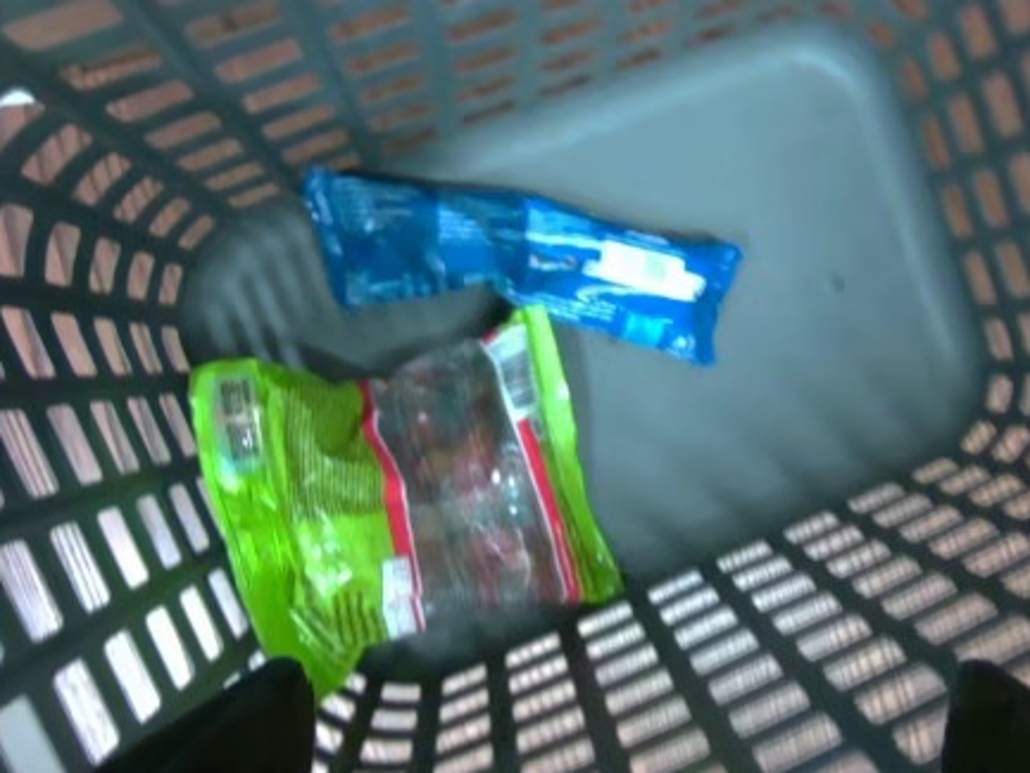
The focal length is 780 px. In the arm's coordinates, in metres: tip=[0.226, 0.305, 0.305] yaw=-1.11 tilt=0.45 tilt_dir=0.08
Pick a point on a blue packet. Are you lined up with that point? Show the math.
Blue packet: at (422, 239)
Spot straight below the gripper: (512, 486)
Offset right in the picture ≈ -0.039 m
Offset up in the picture ≈ 0.105 m
Picture right, in the arm's axes = (cos(yaw), sin(yaw)) = (cos(-1.11), sin(-1.11)) = (0.445, -0.896)
Picture up, in the arm's axes = (-sin(yaw), cos(yaw)) = (0.896, 0.445)
Move = offset right · picture right + offset up · picture up = -0.039 · (0.445, -0.896) + 0.105 · (0.896, 0.445) = (0.077, 0.082) m
Goal = tip + move = (0.226, 0.305) + (0.077, 0.082) = (0.303, 0.387) m
Length of the move = √(0.077² + 0.082²) = 0.112 m
Lined up (within 0.02 m)? 0.112 ≥ 0.02, so no
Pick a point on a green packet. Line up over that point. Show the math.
Green packet: at (396, 486)
Spot straight below the gripper: (512, 486)
Offset right in the picture ≈ -0.049 m
Offset up in the picture ≈ 0.001 m
Picture right, in the arm's axes = (cos(yaw), sin(yaw)) = (cos(-1.11), sin(-1.11)) = (0.445, -0.896)
Picture up, in the arm's axes = (-sin(yaw), cos(yaw)) = (0.896, 0.445)
Move = offset right · picture right + offset up · picture up = -0.049 · (0.445, -0.896) + 0.001 · (0.896, 0.445) = (-0.021, 0.044) m
Goal = tip + move = (0.226, 0.305) + (-0.021, 0.044) = (0.205, 0.349) m
Length of the move = √((-0.021)² + 0.044²) = 0.049 m
Lined up before the move (within 0.02 m)? 0.049 ≥ 0.02, so no
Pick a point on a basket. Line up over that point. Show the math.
Basket: at (1009, 460)
Spot straight below the gripper: (512, 486)
Offset right in the picture ≈ 0.225 m
Offset up in the picture ≈ 0.013 m
Picture right, in the arm's axes = (cos(yaw), sin(yaw)) = (cos(-1.11), sin(-1.11)) = (0.445, -0.896)
Picture up, in the arm's axes = (-sin(yaw), cos(yaw)) = (0.896, 0.445)
Move = offset right · picture right + offset up · picture up = 0.225 · (0.445, -0.896) + 0.013 · (0.896, 0.445) = (0.112, -0.196) m
Goal = tip + move = (0.226, 0.305) + (0.112, -0.196) = (0.338, 0.109) m
Length of the move = √(0.112² + (-0.196)²) = 0.226 m
Lined up before the move (within 0.02 m)? 0.226 ≥ 0.02, so no
